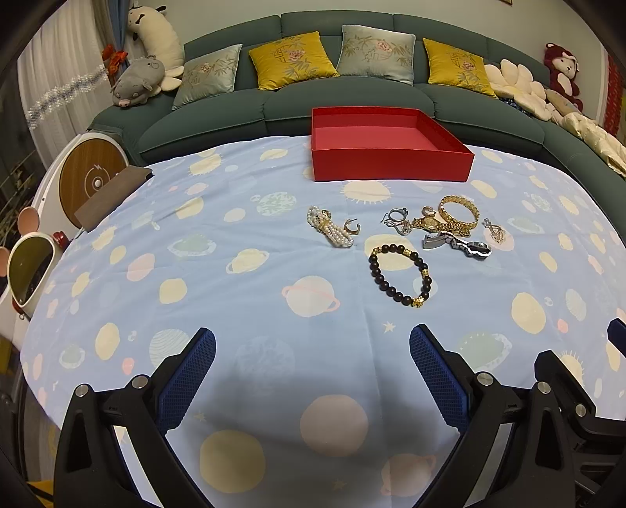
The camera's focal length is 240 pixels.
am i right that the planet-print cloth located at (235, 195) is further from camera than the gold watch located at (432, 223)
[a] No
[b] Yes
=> b
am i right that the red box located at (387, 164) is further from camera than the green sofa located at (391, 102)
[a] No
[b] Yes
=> a
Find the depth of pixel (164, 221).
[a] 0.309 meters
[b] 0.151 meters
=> a
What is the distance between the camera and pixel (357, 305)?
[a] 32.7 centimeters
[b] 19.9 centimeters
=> b
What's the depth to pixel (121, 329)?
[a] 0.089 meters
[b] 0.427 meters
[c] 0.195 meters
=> c
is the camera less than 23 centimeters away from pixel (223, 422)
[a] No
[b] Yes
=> b
